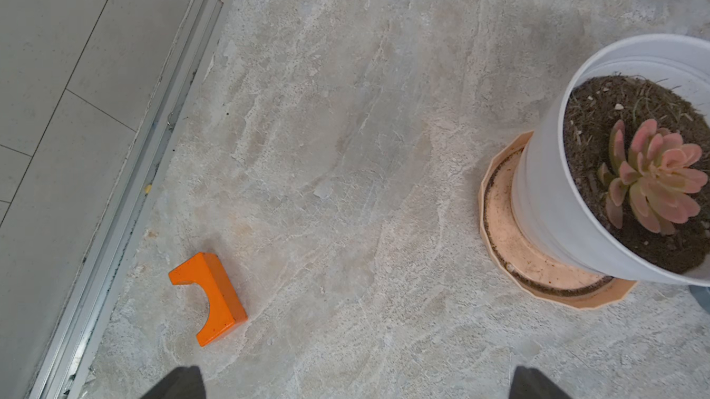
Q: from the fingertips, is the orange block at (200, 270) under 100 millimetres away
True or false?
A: false
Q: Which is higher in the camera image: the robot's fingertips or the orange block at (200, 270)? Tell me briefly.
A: In the camera image, the orange block at (200, 270) appears higher than the robot's fingertips.
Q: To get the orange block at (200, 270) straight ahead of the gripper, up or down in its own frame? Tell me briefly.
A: It's down in the gripper's frame.
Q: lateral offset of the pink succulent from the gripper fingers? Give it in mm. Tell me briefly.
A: From here, 172 millimetres right.
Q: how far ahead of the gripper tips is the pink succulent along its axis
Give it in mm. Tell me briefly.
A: Around 117 millimetres to go.
